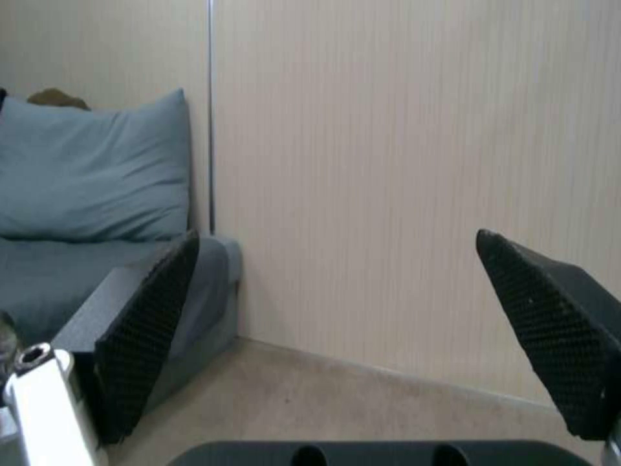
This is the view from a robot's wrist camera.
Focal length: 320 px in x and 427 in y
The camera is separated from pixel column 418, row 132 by 34.9 inches.
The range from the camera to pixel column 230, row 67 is 42.8 inches.
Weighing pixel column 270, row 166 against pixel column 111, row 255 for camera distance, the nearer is pixel column 111, row 255.
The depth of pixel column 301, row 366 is 41.8 inches.
